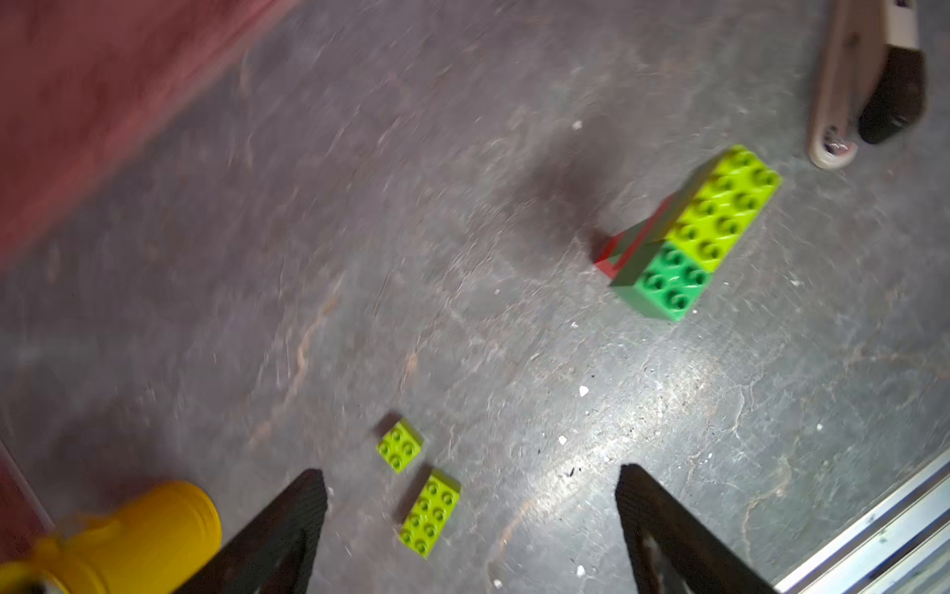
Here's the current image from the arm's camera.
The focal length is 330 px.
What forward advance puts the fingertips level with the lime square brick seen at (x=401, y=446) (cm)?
15.4 centimetres
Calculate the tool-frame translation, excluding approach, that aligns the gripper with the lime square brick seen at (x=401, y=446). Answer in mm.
left by 65 millimetres / down by 169 millimetres
